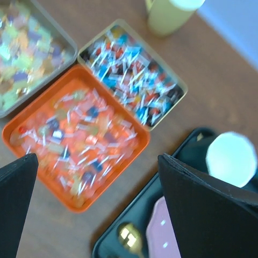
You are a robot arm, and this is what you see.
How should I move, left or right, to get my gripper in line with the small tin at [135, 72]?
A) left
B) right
B
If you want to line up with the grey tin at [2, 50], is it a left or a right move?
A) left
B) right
A
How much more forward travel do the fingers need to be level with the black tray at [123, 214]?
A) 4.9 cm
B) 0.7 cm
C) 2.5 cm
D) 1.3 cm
A
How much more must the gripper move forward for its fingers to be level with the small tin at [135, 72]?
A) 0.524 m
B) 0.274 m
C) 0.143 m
B
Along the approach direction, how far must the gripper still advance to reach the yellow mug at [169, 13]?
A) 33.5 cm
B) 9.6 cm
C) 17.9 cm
A
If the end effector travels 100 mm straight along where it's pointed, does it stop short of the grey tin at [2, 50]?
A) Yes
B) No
A
